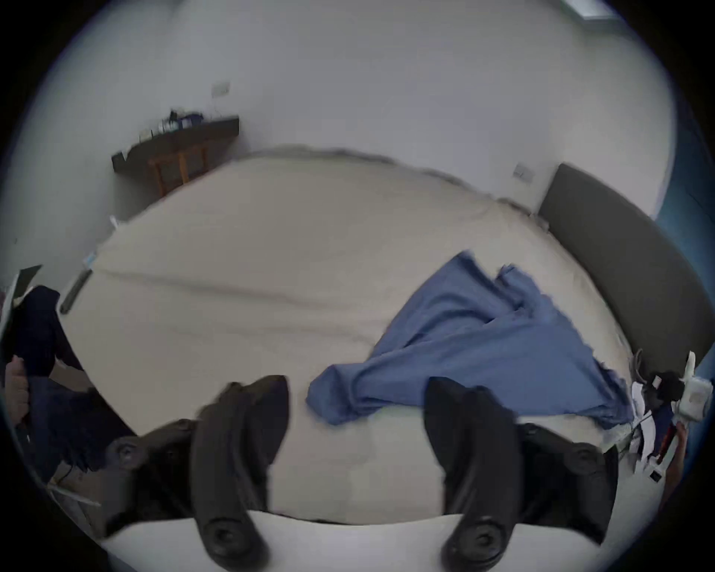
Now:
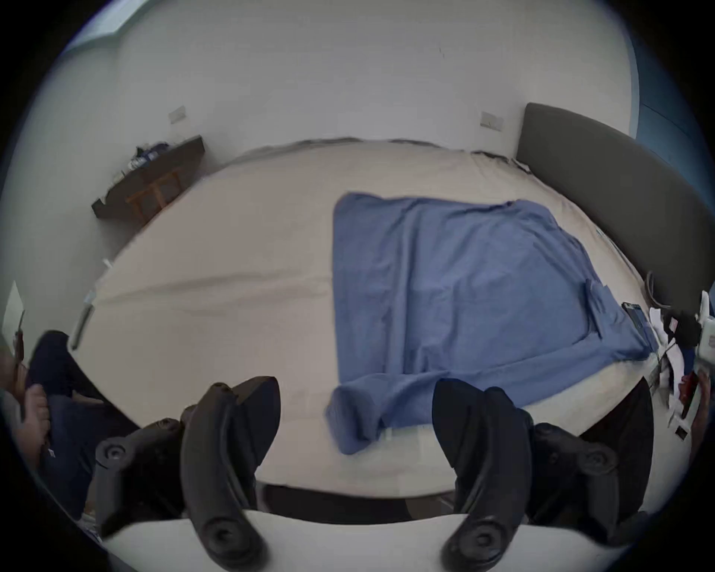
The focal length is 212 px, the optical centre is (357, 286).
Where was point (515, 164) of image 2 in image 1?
[536, 220]
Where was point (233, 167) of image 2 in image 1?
[265, 160]
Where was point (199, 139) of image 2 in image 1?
[236, 119]
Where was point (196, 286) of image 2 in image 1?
[218, 293]
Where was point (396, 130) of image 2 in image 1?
[431, 161]
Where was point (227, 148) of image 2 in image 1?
[264, 135]
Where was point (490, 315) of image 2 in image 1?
[500, 380]
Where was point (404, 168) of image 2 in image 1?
[436, 208]
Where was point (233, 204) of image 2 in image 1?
[264, 205]
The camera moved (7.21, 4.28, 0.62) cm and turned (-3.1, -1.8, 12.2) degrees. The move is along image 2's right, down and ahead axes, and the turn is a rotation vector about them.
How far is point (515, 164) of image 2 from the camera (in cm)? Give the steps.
Same point in image 1: (536, 220)
Lens distortion: too large to triangulate
Depth ≈ 101.5 cm
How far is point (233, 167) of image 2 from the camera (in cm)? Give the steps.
Same point in image 1: (265, 160)
Lens distortion: too large to triangulate
Depth ≈ 89.3 cm
